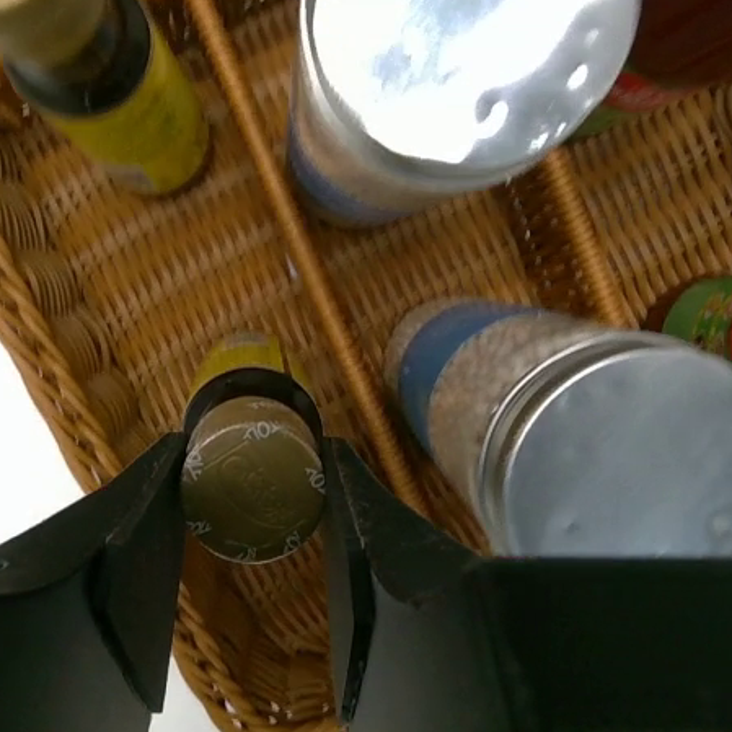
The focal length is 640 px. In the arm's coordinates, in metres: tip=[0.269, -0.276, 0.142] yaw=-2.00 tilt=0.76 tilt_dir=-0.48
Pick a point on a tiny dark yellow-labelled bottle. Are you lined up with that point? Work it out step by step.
Tiny dark yellow-labelled bottle: pixel (251, 501)
Going straight down, the gripper lands at: (254, 451)
Offset right in the picture ≈ 0.000 m
Offset up in the picture ≈ -0.004 m
Picture right, in the arm's axes = (cos(yaw), sin(yaw)) = (cos(-2.00), sin(-2.00)) = (-0.416, -0.909)
Picture up, in the arm's axes = (-sin(yaw), cos(yaw)) = (0.909, -0.416)
Move = offset right × picture right + offset up × picture up = 0.000 × (-0.416, -0.909) + (-0.004) × (0.909, -0.416) = (-0.004, 0.002) m
New position = tip + move = (0.269, -0.276) + (-0.004, 0.002) = (0.265, -0.274) m
Length of the move = √((-0.004)² + 0.002²) = 0.004 m
Lined up (within 0.02 m)? 0.004 < 0.02, so yes
